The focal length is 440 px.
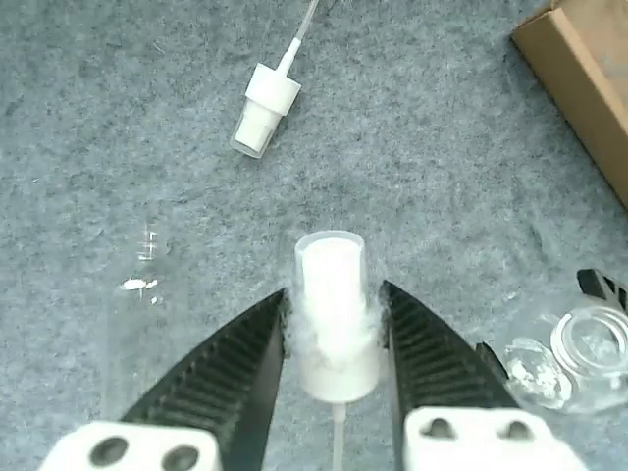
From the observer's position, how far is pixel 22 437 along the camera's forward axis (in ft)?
0.873

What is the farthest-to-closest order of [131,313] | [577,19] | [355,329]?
1. [131,313]
2. [577,19]
3. [355,329]

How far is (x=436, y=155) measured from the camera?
230mm

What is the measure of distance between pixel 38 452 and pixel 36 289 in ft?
0.345

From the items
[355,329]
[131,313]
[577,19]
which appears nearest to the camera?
[355,329]

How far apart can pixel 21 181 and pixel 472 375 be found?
243 mm

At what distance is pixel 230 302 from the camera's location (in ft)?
0.814

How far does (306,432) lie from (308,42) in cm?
21.6

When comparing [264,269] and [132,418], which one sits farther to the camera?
[264,269]

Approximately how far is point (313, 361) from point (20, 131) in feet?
0.689

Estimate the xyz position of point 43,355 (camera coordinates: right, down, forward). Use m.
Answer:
(-0.155, 0.069, 0.255)

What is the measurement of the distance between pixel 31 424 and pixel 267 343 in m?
0.240

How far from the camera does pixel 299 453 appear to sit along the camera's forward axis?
0.873 feet

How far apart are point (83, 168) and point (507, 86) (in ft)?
0.726

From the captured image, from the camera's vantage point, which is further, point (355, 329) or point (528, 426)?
point (355, 329)

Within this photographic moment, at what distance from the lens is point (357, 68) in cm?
22.1

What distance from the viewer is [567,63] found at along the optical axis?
0.618 ft

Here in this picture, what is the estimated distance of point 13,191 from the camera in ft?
0.772

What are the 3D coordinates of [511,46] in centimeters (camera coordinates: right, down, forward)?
(9.7, -9.3, 21.9)

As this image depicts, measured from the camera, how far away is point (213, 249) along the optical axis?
242 mm

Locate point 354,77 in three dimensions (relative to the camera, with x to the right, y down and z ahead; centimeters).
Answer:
(2.0, -7.9, 22.2)

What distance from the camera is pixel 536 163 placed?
0.758 ft

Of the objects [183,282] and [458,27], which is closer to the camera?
[458,27]
